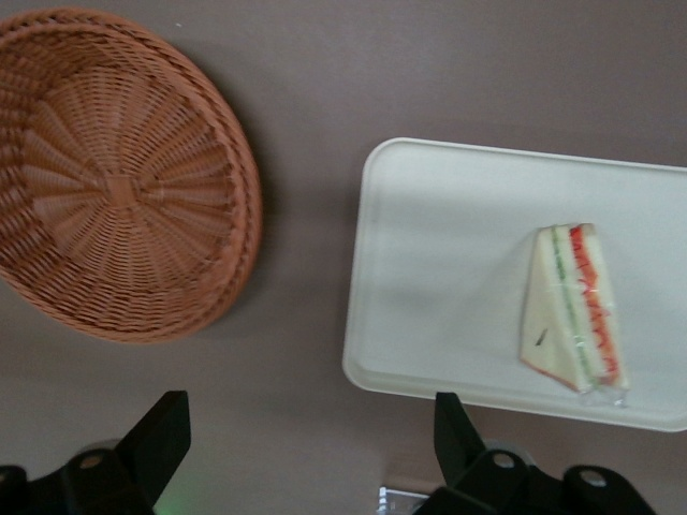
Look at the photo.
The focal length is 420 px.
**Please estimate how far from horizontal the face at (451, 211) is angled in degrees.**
0°

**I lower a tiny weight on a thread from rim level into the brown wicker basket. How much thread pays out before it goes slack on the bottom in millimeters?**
46 mm

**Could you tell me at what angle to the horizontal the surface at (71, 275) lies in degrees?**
57°

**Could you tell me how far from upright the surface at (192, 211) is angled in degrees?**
89°

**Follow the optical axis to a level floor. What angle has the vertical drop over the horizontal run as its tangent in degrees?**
70°

